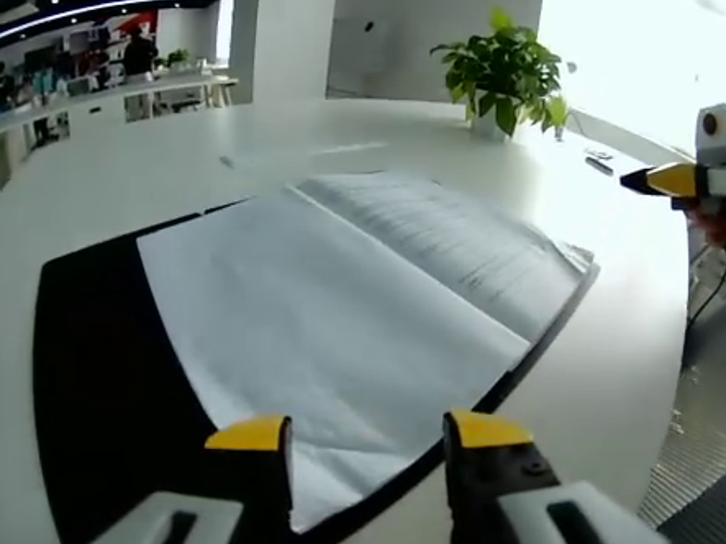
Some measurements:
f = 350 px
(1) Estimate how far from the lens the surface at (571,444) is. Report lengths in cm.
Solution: It's about 15.6 cm away.
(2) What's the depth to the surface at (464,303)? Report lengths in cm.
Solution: The surface at (464,303) sits about 23.8 cm away.
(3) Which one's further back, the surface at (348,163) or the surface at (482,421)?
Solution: It would be the surface at (348,163).
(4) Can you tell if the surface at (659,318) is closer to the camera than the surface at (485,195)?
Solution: Yep
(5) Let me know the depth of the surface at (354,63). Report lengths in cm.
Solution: That's 307.7 cm.
